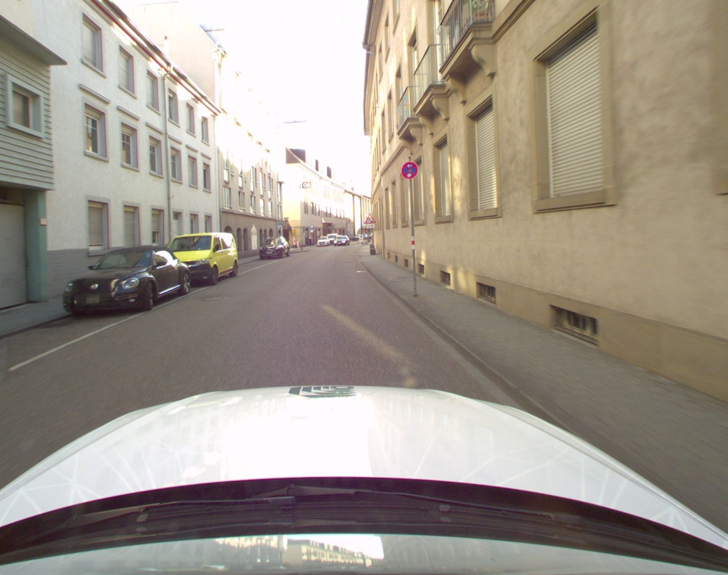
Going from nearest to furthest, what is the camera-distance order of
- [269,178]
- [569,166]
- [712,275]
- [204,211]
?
[712,275]
[569,166]
[204,211]
[269,178]

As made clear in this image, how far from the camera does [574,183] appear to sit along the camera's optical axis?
18.4ft

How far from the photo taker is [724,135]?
342 centimetres

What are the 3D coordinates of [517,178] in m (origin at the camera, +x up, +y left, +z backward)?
(1.79, -2.46, -6.73)

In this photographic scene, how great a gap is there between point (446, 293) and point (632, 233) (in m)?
5.46

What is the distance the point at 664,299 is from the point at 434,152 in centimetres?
825

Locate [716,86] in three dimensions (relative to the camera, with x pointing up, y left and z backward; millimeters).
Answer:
(1619, -2806, -3398)

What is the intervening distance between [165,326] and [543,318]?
6.26 meters

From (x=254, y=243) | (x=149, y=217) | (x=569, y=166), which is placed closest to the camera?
(x=569, y=166)

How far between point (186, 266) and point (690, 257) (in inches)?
427

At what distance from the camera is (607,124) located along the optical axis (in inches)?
181

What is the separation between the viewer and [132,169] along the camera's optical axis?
14.0 meters

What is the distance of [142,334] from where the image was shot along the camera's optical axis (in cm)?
646

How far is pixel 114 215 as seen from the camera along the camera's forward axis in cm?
1305

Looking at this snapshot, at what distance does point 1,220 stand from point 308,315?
26.1ft

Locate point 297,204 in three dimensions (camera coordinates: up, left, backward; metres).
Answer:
(12.25, 10.18, -57.44)

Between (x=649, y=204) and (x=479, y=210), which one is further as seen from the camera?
(x=479, y=210)

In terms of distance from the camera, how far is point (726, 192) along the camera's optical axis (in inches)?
137

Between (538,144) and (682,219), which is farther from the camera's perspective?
(538,144)

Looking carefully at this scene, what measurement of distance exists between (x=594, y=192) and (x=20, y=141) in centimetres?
1167

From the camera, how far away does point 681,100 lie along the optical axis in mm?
3719

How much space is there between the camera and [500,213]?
24.5 feet

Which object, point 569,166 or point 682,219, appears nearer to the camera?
point 682,219
